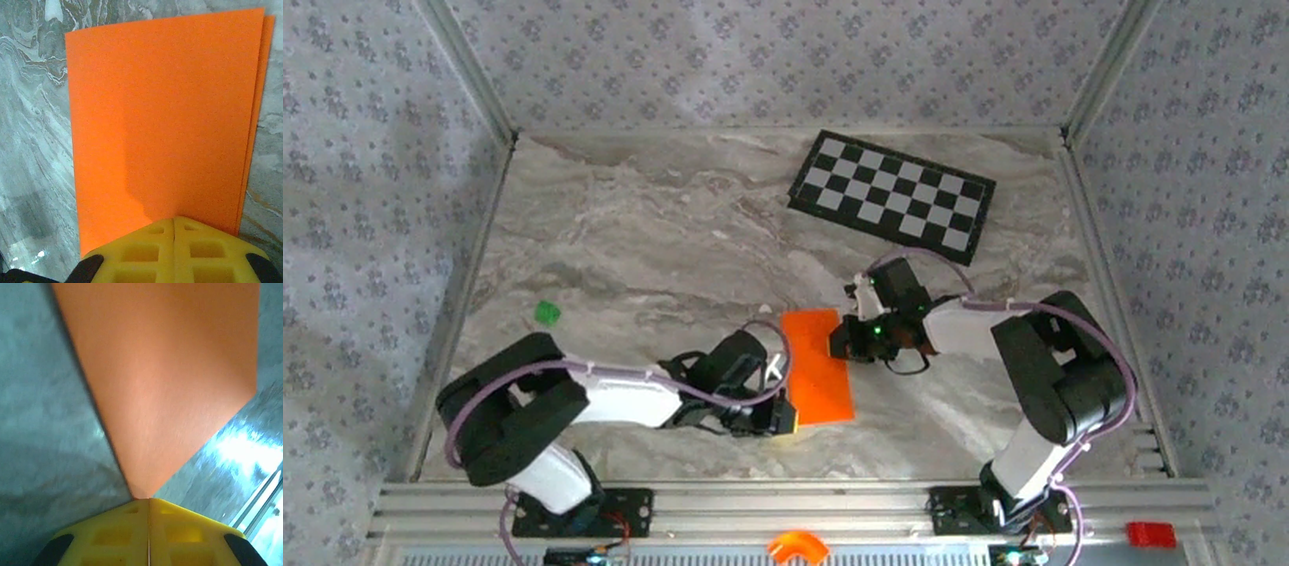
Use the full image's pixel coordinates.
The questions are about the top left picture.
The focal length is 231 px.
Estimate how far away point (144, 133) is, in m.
0.09
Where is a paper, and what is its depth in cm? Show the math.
Position in the image: (160, 117)
Opposite edges: (167, 18), (184, 215)
Apparent size = sqrt((184 - 167)^2 + (215 - 18)^2) = 198 px
Actual size ≈ 7.3 cm
Depth = focal length * actual size / apparent size = 231 * 7.3 / 198 = 8.5 cm
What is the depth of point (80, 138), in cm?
12.6
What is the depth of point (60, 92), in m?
0.14
